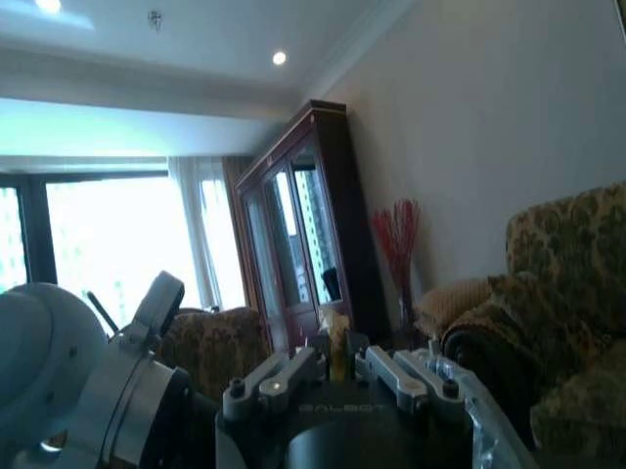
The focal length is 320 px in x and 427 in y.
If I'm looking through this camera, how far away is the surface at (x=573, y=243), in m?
1.502 m

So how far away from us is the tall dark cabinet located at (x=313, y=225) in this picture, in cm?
286.7 cm

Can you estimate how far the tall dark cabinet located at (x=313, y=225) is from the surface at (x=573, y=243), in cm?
185.5 cm

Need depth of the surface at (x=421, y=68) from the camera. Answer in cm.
236.8 cm

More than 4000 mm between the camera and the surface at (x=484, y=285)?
no

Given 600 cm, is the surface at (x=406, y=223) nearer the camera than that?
yes

